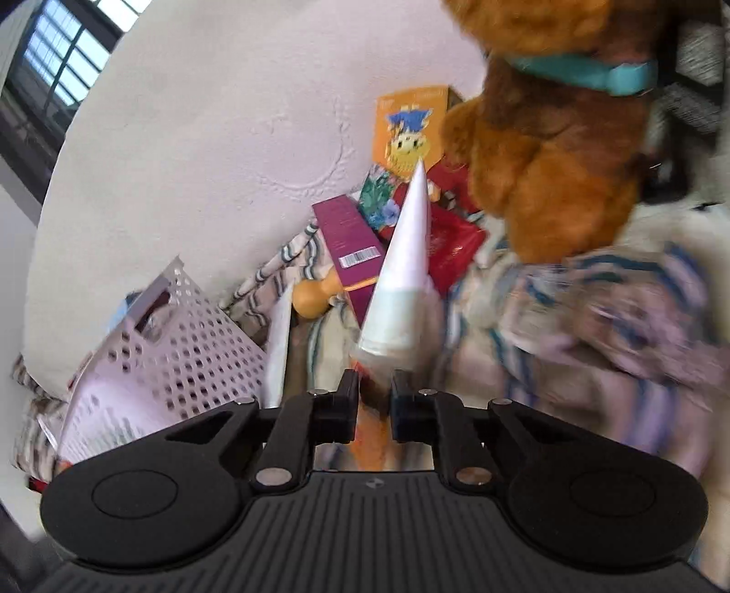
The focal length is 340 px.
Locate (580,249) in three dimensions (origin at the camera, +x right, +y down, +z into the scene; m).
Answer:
(0.109, -0.028, 0.158)

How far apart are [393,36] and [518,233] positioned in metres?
0.28

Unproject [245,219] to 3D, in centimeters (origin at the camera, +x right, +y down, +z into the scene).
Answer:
(-18.4, -11.5, 44.4)

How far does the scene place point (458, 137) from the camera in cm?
21.2

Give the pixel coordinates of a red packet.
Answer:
(452,247)

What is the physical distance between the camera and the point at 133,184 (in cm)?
42.1

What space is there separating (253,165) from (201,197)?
4.02 inches

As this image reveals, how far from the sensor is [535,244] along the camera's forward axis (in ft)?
0.55

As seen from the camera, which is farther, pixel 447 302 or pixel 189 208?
pixel 189 208

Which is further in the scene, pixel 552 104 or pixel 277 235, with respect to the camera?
pixel 277 235

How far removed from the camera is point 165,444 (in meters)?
0.06

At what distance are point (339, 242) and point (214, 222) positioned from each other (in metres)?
0.26

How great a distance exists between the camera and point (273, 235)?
459mm

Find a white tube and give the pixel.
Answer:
(406, 256)

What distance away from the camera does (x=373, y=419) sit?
0.405 ft

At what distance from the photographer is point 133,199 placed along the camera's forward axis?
0.44 metres

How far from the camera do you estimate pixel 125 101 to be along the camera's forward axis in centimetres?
33.8

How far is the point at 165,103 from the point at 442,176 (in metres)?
0.39

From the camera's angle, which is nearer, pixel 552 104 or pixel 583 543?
pixel 583 543
